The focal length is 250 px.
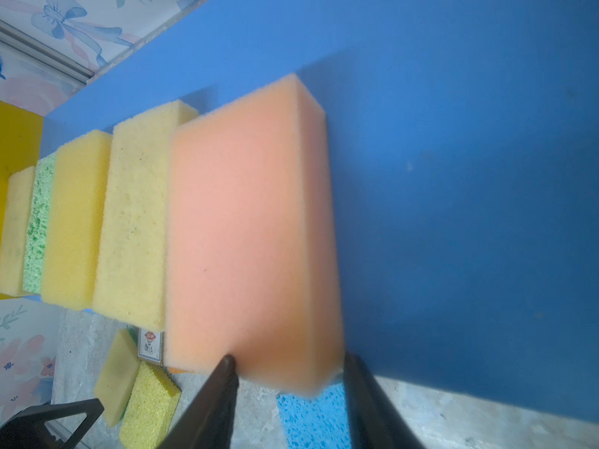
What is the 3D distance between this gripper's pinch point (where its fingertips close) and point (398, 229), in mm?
64

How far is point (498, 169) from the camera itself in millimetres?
83

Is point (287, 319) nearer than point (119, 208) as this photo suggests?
Yes

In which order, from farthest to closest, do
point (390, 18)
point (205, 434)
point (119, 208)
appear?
1. point (119, 208)
2. point (390, 18)
3. point (205, 434)

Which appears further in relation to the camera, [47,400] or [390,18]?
[47,400]

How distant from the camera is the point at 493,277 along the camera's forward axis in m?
0.08

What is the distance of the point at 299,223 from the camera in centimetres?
8.2

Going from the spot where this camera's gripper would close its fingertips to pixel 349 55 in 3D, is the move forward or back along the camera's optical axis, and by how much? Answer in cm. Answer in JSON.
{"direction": "forward", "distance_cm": 1.8}

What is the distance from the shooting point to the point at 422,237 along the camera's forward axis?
0.09 meters

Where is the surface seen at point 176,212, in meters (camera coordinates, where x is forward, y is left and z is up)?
(0.110, 0.055, 0.005)

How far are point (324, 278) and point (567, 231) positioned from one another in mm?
71

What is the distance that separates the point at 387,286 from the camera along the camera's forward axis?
0.10m

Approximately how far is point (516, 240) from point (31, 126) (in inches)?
17.47

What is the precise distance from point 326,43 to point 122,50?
65.5cm

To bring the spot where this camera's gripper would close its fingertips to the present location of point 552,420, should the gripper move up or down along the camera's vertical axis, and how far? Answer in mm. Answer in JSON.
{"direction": "down", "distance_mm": 71}

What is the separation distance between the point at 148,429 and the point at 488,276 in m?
0.44

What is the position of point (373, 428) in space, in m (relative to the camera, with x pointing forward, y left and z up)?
(0.062, -0.018, -0.047)

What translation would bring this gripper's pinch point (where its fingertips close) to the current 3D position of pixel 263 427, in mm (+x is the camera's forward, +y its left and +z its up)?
(177, 34, -156)

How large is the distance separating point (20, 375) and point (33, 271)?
0.53m

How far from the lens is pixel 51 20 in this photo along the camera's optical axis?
47.7 cm

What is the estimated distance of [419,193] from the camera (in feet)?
0.31

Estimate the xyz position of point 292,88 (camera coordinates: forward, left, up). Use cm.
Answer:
(8.9, 0.3, 4.5)

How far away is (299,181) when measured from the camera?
3.30 inches

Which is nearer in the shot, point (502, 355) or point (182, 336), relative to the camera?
point (502, 355)

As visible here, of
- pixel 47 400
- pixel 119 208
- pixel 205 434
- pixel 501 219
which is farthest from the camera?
pixel 47 400

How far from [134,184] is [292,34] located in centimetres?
11.6

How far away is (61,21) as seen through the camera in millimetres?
480
